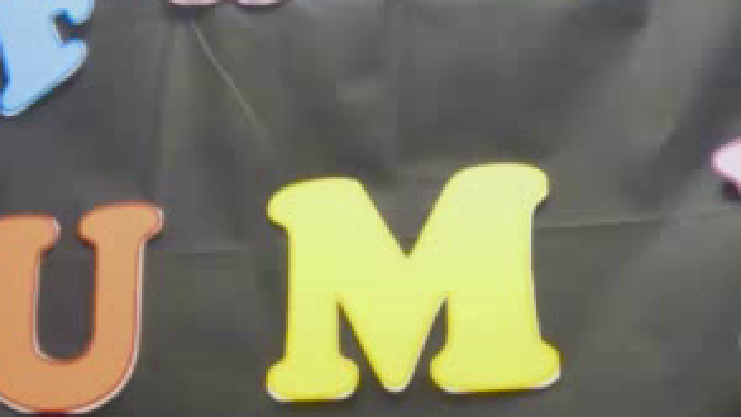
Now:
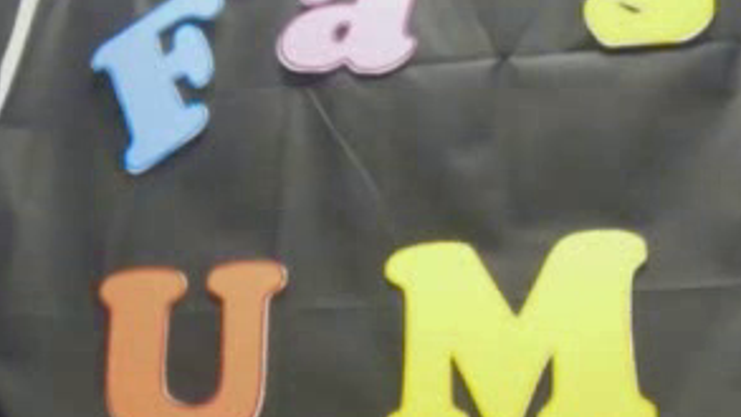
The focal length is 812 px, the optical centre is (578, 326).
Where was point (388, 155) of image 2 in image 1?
[273, 89]
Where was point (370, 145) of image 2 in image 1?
[255, 79]
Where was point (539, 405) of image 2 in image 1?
[433, 353]
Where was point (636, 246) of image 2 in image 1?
[536, 181]
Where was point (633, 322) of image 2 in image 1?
[533, 261]
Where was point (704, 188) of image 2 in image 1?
[610, 120]
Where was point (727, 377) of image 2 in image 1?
[635, 321]
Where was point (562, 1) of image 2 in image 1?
out of view
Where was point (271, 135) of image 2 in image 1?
[151, 70]
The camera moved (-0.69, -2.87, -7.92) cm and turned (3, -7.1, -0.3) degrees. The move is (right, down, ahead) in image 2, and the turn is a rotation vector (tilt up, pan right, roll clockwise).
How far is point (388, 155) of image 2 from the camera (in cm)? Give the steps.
Match in image 1: (273, 89)
Lens distortion: too large to triangulate
Depth by eye ≈ 111.4 cm
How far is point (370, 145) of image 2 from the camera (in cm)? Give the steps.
Match in image 1: (255, 79)
Lens distortion: too large to triangulate
Depth by eye ≈ 111.8 cm
